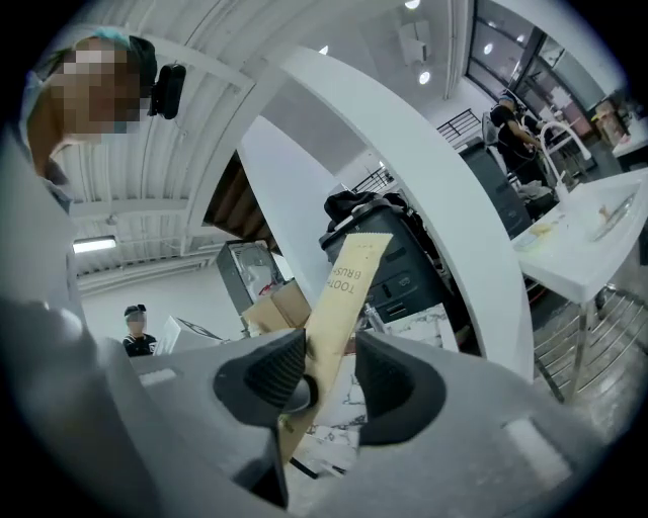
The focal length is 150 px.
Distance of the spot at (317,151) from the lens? about 482 cm
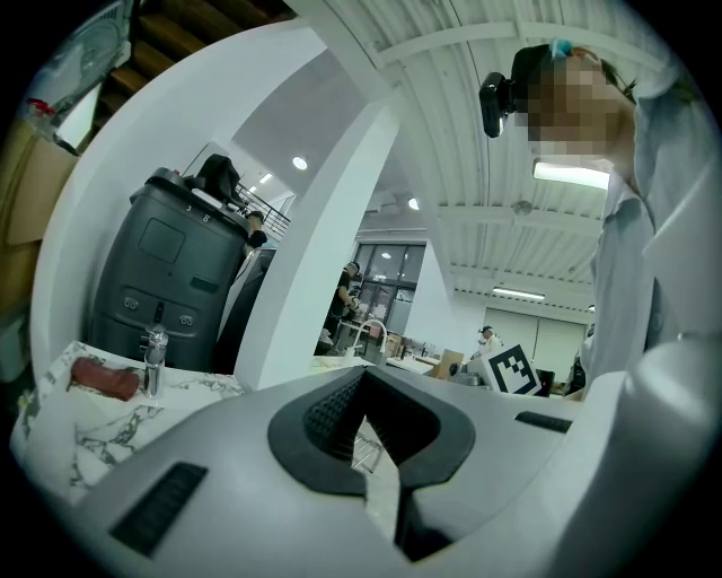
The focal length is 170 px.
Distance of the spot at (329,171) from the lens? about 72 cm
